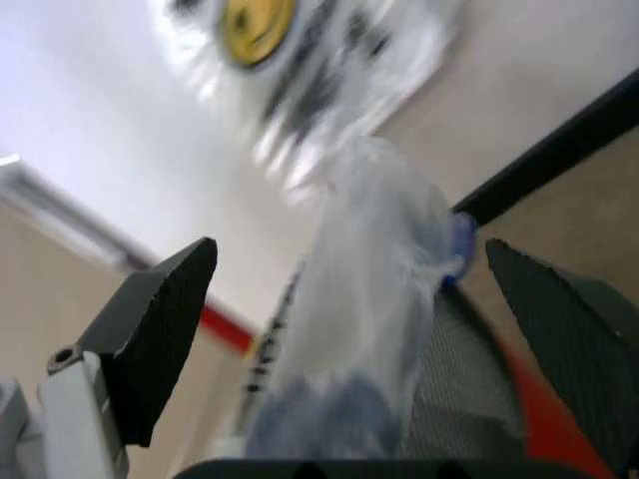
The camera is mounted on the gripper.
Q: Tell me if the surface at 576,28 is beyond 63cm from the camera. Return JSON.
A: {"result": false}
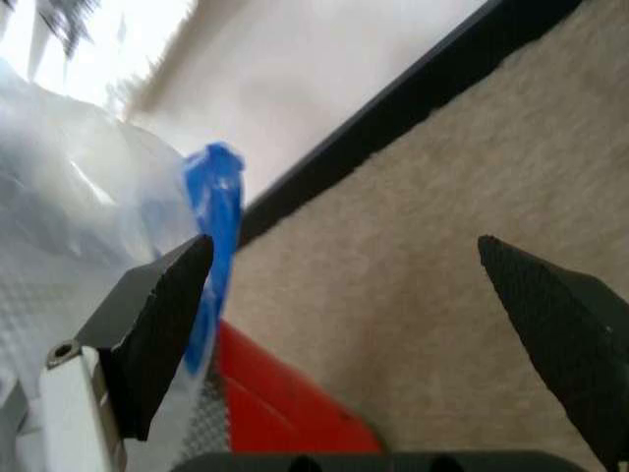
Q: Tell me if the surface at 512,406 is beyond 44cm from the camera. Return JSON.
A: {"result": false}
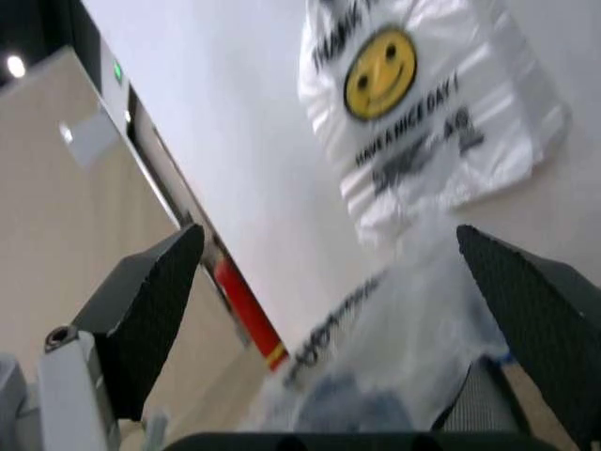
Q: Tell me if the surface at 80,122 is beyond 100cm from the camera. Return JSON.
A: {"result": true}
